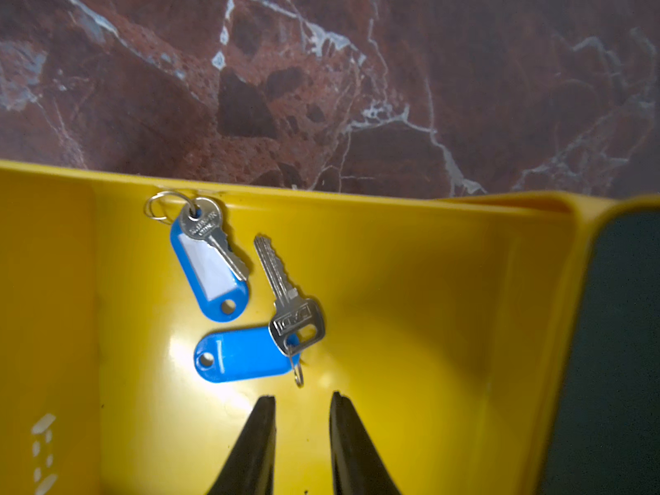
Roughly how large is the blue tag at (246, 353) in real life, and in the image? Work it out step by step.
True size ≈ 4.0 cm
Opposite edges: (194, 360), (279, 349)
Size in pixels = √((279 − 194)² + (360 − 349)²) = 86 px
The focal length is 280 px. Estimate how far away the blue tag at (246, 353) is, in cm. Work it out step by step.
Depth = focal length × true size / size in pixels = 280 × 4.0 / 86 = 13.0 cm
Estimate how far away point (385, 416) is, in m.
0.142
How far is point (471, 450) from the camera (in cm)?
15.0
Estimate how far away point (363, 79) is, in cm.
12.6
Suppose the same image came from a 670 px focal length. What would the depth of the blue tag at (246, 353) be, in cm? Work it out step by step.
Depth = focal length × true size / size in pixels = 670 × 4.0 / 86 = 31.2 cm
